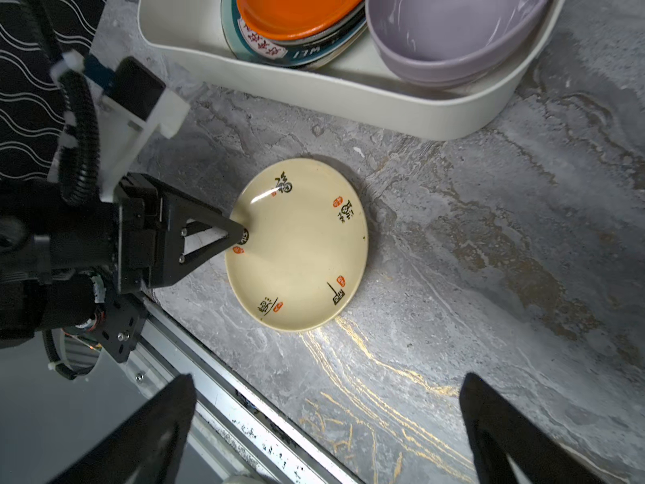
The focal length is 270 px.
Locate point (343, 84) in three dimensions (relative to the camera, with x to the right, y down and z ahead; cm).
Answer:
(1.4, -9.8, 17.7)

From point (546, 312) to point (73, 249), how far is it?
0.327m

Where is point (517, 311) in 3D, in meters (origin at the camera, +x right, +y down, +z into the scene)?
(0.141, 0.047, 0.195)

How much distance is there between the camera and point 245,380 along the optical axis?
284 mm

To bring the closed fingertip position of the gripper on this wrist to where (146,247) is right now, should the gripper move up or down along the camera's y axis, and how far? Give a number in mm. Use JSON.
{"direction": "up", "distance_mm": 44}

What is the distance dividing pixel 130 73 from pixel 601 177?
328 mm

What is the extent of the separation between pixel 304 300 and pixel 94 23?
24.89 inches

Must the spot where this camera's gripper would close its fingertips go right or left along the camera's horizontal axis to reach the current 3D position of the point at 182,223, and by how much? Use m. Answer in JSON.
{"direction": "left", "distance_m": 0.113}

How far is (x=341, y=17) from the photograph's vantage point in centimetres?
22.6

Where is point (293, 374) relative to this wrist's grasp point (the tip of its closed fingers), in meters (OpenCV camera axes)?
(-0.028, 0.069, 0.166)

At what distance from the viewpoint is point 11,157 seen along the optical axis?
0.475 metres

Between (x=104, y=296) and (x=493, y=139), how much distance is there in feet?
1.544

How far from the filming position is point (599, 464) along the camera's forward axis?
172 mm

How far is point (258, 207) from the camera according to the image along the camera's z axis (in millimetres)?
290

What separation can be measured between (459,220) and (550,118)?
9.3 centimetres

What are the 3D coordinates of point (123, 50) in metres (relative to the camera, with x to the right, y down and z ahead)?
(-0.306, -0.277, 0.415)

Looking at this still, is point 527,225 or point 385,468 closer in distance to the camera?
point 527,225

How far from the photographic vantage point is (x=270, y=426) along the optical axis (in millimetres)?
270

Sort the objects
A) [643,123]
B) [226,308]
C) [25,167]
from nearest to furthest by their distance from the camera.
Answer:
[643,123] → [226,308] → [25,167]

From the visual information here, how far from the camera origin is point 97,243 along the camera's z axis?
194mm

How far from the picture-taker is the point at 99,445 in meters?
0.067

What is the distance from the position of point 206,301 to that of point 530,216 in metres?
0.317

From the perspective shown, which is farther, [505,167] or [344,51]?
[344,51]

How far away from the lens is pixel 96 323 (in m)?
0.360

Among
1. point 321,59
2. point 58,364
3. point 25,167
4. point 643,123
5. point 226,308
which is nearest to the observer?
point 643,123

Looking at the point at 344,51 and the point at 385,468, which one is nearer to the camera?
the point at 385,468

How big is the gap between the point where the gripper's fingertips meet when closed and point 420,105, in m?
0.152
